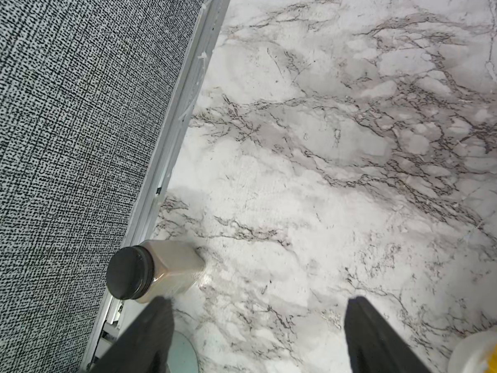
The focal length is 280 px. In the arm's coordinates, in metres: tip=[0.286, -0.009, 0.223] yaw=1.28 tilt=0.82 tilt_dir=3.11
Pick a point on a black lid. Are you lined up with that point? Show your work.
Black lid: pixel (129, 270)
Where the gripper would land if it went straight down: (309, 269)
Error right in the picture ≈ -0.144 m
Error up in the picture ≈ 0.003 m
Picture right, in the arm's axes = (cos(yaw), sin(yaw)) = (cos(1.28), sin(1.28)) = (0.287, 0.958)
Picture up, in the arm's axes = (-sin(yaw), cos(yaw)) = (-0.958, 0.287)
Move = error right × picture right + error up × picture up = -0.144 × (0.287, 0.958) + 0.003 × (-0.958, 0.287) = (-0.044, -0.137) m
Goal = tip + move = (0.286, -0.009) + (-0.044, -0.137) = (0.242, -0.146) m
Length of the move = √((-0.044)² + (-0.137)²) = 0.144 m
Lined up (within 0.02 m)? 0.144 ≥ 0.02, so no
